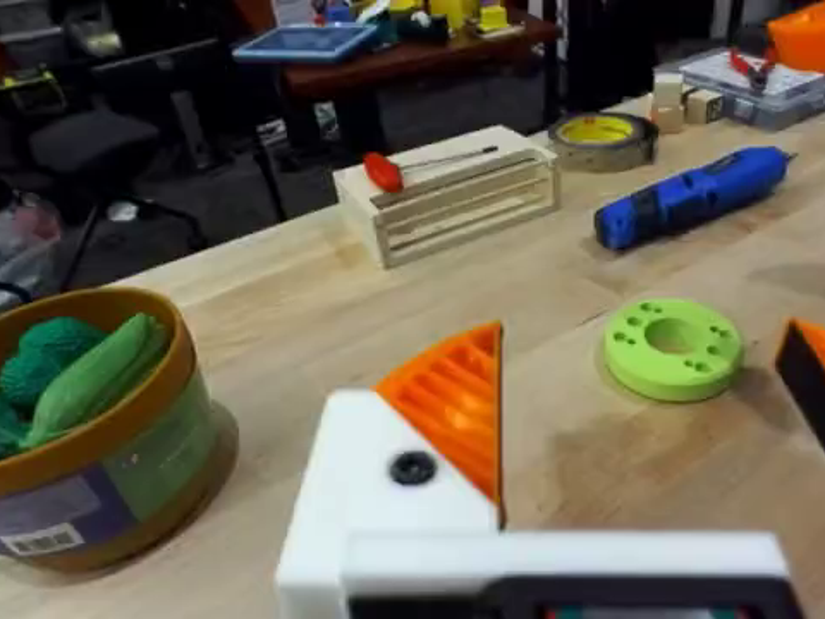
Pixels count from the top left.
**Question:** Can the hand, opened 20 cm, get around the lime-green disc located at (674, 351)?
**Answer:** Yes.

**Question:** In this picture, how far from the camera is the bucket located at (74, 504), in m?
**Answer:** 0.295 m.

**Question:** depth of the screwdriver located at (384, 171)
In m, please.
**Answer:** 0.549 m.

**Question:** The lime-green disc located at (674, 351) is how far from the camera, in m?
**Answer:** 0.432 m.

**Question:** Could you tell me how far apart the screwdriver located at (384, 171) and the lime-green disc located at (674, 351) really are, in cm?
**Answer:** 29.2 cm.

